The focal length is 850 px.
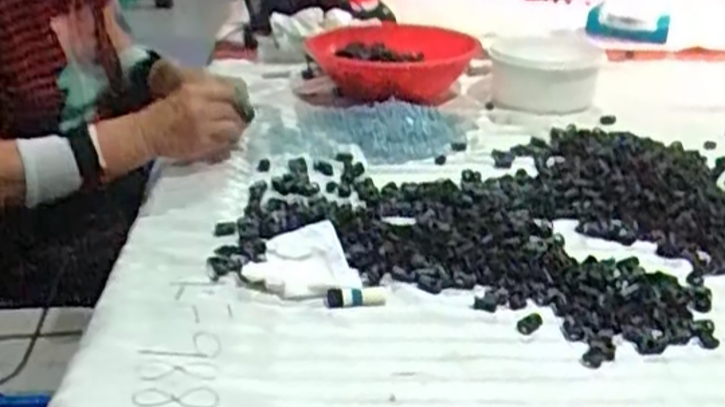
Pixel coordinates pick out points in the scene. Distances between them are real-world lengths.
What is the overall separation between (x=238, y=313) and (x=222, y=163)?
0.341m

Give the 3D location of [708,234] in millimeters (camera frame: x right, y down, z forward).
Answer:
(333, 30, 823)

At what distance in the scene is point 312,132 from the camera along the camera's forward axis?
1150 mm

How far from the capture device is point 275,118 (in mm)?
1225

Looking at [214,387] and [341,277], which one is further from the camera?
[341,277]

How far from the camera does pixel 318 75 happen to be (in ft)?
4.531

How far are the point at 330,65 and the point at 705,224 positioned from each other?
0.636 metres

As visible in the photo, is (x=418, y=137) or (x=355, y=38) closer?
(x=418, y=137)

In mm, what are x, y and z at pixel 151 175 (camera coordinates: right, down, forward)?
(-260, -35, 1037)

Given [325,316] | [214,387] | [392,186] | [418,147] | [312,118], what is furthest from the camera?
[312,118]

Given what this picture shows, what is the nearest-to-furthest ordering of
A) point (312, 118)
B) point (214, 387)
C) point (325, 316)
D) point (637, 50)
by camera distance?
point (214, 387)
point (325, 316)
point (312, 118)
point (637, 50)

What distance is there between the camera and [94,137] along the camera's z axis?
0.955m

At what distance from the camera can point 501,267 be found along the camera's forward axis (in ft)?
2.478

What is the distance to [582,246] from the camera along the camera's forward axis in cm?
81.7

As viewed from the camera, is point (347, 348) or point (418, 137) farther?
point (418, 137)

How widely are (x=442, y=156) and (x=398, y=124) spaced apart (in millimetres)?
90

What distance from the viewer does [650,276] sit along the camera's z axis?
750mm

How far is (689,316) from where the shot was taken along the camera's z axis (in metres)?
0.702

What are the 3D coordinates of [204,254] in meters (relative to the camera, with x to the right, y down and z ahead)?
(-0.146, 0.047, 0.781)

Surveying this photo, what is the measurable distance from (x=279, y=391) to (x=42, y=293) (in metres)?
0.502

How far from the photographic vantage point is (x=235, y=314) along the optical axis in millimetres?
706

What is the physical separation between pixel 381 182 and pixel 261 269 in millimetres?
255

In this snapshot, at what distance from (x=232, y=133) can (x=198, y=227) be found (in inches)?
9.07
